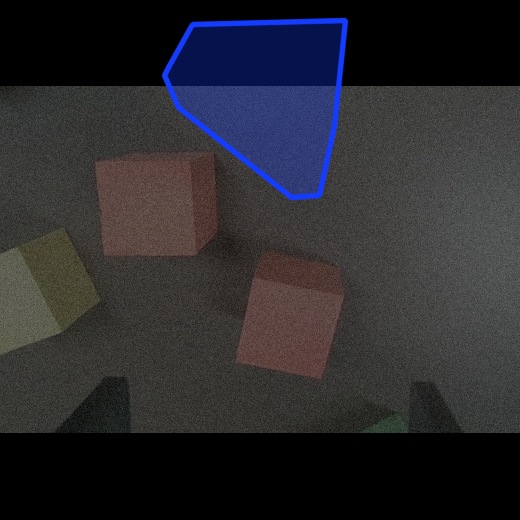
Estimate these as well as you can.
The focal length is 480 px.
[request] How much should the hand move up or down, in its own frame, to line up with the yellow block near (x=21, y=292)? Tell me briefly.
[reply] Target offset 0.2 inches up.
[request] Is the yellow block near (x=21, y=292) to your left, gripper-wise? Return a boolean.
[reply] True
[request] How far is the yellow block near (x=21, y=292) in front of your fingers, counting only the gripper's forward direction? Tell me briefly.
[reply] About 5.9 inches, forward only.
